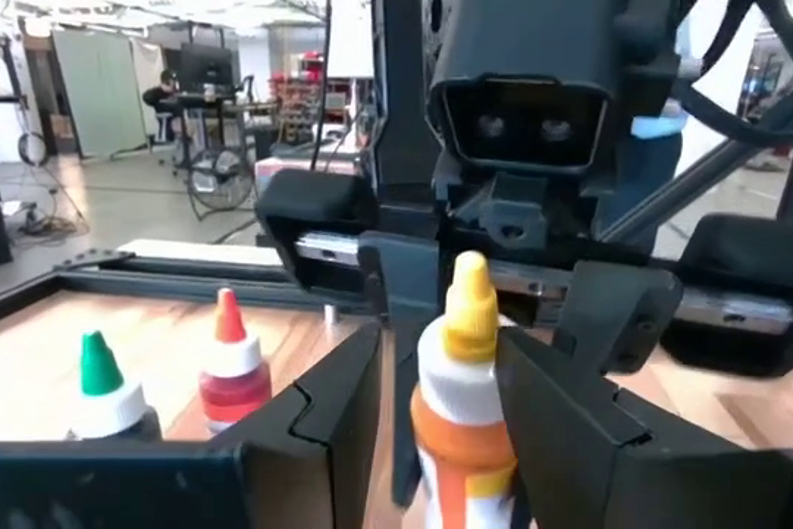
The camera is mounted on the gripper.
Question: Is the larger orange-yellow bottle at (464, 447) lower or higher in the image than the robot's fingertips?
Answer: The larger orange-yellow bottle at (464, 447) is lower in the image.

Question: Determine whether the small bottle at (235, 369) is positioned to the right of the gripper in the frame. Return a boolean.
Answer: False

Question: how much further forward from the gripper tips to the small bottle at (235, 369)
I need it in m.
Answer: It's 0.10 meters.

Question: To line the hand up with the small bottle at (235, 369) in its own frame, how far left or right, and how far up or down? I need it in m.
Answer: The gripper should go 0.09 meters to the left and 0.07 meters down.

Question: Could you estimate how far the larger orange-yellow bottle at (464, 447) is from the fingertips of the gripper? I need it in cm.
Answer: 2 centimeters in a straight line.

